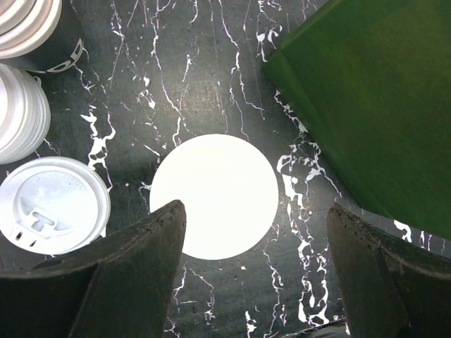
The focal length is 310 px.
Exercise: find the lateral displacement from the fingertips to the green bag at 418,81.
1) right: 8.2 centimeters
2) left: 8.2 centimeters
1) right: 8.2 centimeters
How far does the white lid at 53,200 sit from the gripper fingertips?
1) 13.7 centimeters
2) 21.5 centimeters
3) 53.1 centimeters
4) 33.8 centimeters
2) 21.5 centimeters
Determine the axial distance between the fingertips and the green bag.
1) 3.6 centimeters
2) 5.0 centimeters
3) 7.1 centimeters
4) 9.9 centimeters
2) 5.0 centimeters
